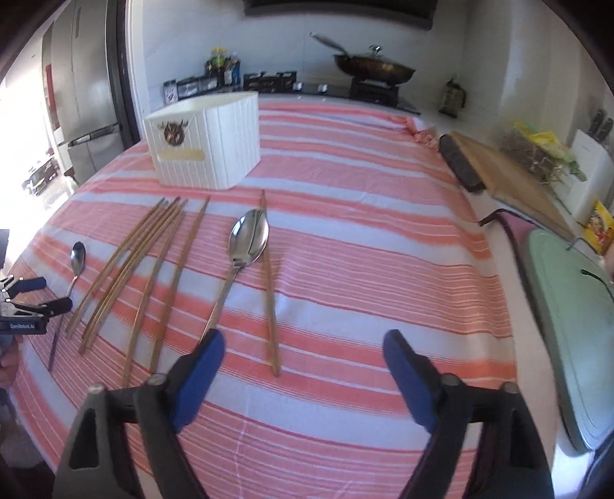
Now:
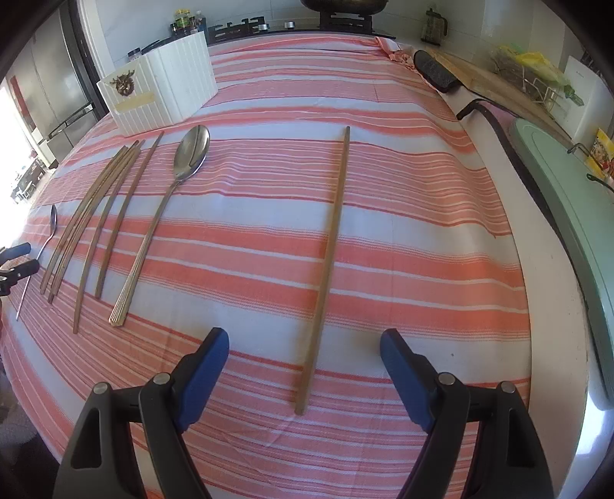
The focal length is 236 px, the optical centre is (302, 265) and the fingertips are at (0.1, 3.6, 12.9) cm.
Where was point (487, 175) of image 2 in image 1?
[498, 282]
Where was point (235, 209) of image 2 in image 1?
[298, 313]
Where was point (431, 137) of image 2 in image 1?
[456, 248]
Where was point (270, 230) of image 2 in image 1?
[332, 338]
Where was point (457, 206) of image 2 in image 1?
[473, 317]
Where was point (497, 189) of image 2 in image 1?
[505, 296]
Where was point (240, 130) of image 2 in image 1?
[293, 220]
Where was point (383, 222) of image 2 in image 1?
[419, 334]
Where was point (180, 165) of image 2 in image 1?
[239, 251]
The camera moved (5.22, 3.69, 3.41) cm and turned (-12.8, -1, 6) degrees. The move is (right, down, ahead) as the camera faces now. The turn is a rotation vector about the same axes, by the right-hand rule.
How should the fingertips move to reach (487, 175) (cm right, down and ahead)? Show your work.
Match in image 1: (498, 282)
Lens distortion: too large to triangulate
Estimated depth ≈ 16.1 cm
Right of the camera ≈ 17.5 cm
Down from the camera ≈ -8.6 cm
From the fingertips = (right, down, depth) − fingertips = (17.5, -8.6, 16.1) − (0.1, 3.6, 12.9) = (17.4, -12.2, 3.2) cm
Between the fingers? no
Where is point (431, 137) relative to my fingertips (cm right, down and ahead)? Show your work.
Match in image 1: (456, 248)
Lens distortion: too large to triangulate
Estimated depth ≈ 18.7 cm
Right of the camera ≈ 13.0 cm
Down from the camera ≈ -12.9 cm
From the fingertips = (right, down, depth) − fingertips = (13.0, -12.9, 18.7) − (0.1, 3.6, 12.9) = (12.9, -16.5, 5.8) cm
Between the fingers? no
